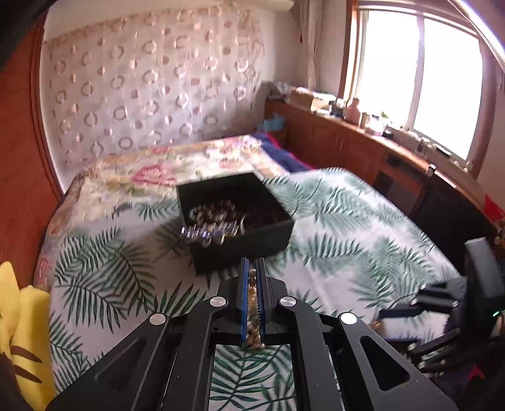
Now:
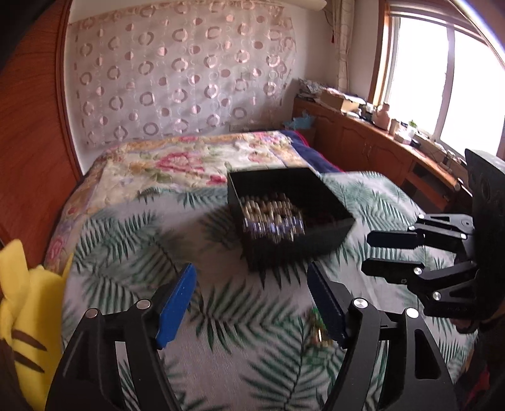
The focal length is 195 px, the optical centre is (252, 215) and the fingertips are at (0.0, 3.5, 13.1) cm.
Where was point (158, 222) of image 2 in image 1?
[122, 235]
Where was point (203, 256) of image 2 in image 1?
[158, 263]
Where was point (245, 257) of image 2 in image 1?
[193, 262]
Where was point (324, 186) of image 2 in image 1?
[266, 189]
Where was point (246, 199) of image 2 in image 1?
[197, 208]
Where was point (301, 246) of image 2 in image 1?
[237, 248]
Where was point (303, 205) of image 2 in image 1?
[248, 209]
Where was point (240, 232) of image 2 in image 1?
[182, 240]
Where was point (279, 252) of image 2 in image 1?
[222, 255]
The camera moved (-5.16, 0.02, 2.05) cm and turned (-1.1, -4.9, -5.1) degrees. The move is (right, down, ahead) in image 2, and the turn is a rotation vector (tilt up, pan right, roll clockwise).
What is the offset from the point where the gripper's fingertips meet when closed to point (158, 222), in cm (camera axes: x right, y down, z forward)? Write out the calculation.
In image 1: (122, 235)
Lens distortion: too large to triangulate
Depth ≈ 25.3 cm
Right of the camera ≈ -13.3 cm
Down from the camera ≈ 1.0 cm
From the fingertips = (right, down, depth) - fingertips = (-13.3, 1.0, 25.3) - (0.0, 3.5, 13.1) = (-13.3, -2.5, 12.2) cm
Between the fingers? no
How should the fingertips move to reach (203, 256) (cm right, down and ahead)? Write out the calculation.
In image 1: (158, 263)
Lens distortion: too large to triangulate
Depth ≈ 22.0 cm
Right of the camera ≈ -5.7 cm
Down from the camera ≈ 4.9 cm
From the fingertips = (right, down, depth) - fingertips = (-5.7, 4.9, 22.0) - (0.0, 3.5, 13.1) = (-5.7, 1.4, 8.9) cm
Between the fingers? no
